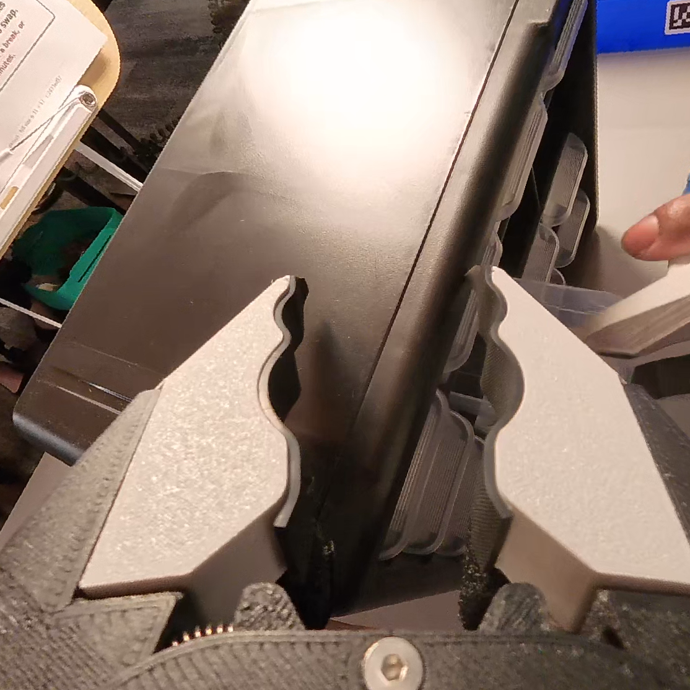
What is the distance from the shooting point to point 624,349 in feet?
0.543

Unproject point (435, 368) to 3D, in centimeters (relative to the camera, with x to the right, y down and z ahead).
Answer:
(2.8, 0.6, 14.5)

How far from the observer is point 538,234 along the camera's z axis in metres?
0.256

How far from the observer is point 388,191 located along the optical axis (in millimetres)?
165

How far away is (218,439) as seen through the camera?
8.5 cm

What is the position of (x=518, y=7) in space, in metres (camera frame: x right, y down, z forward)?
(0.062, -0.121, 0.169)

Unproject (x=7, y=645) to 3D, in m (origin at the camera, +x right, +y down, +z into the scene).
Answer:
(-0.037, 0.033, 0.061)

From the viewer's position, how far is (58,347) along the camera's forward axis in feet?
0.693

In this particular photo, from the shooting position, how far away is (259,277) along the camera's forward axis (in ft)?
0.580

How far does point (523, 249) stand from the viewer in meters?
0.252

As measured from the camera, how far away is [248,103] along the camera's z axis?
8.59 inches

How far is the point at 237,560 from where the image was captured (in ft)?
0.226
